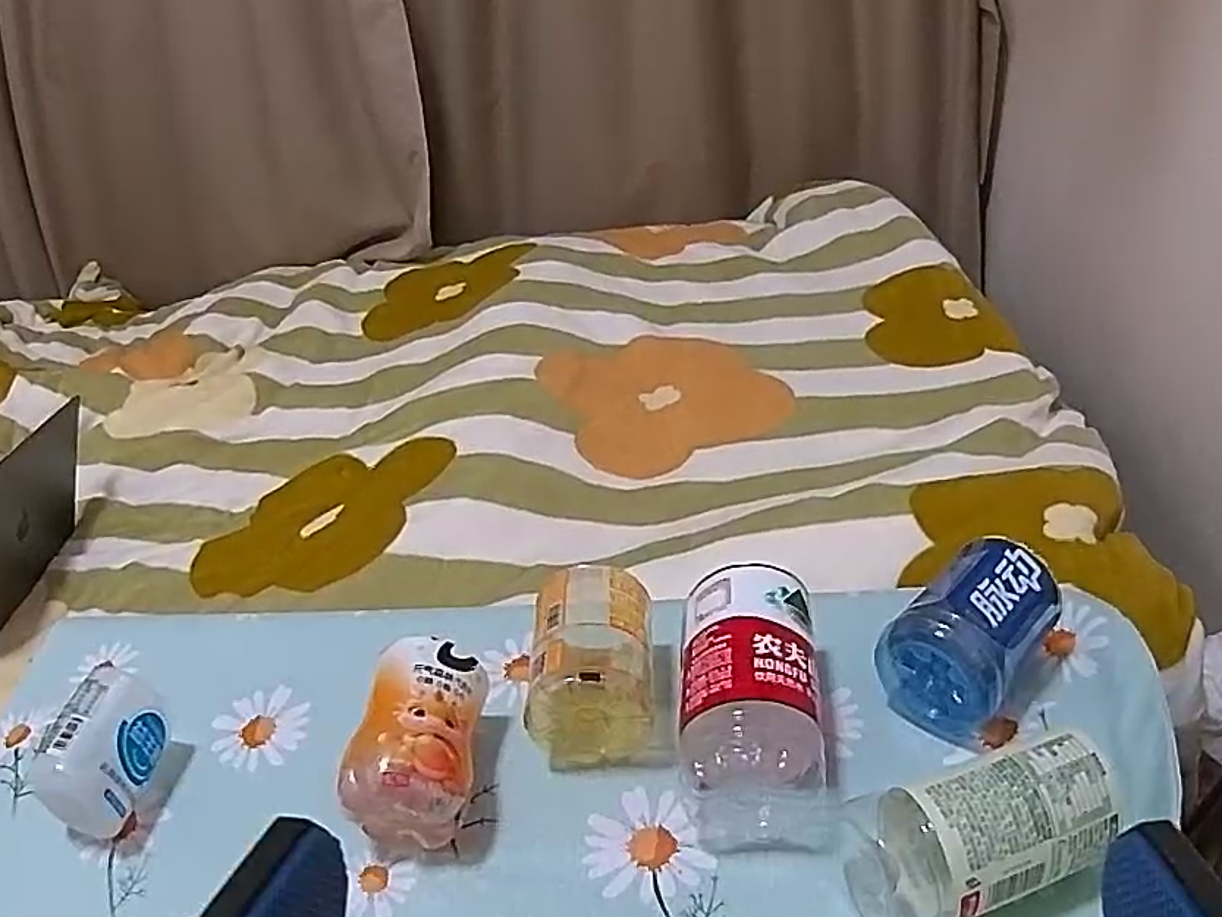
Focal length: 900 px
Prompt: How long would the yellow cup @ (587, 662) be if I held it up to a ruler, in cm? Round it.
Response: ~10 centimetres.

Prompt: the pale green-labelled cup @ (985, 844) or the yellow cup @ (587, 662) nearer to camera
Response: The pale green-labelled cup.

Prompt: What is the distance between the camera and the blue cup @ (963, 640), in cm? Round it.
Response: ~40 centimetres.

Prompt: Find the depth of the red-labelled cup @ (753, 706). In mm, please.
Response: ~373 millimetres.

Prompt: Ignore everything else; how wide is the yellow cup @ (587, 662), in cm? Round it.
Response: ~5 centimetres.

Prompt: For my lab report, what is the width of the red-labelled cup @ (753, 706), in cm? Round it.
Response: ~6 centimetres.

